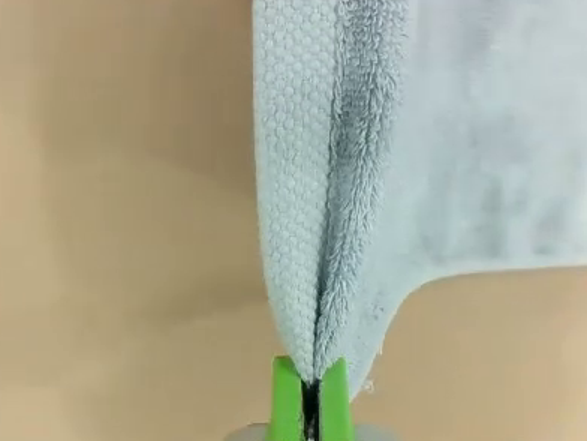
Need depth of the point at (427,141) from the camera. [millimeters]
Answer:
243
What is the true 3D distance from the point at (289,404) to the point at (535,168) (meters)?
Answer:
0.195
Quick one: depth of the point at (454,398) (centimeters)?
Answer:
29.8
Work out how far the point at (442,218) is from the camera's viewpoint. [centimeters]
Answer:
25.7
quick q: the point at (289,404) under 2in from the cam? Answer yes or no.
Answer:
no
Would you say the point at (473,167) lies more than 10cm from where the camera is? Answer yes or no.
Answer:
yes
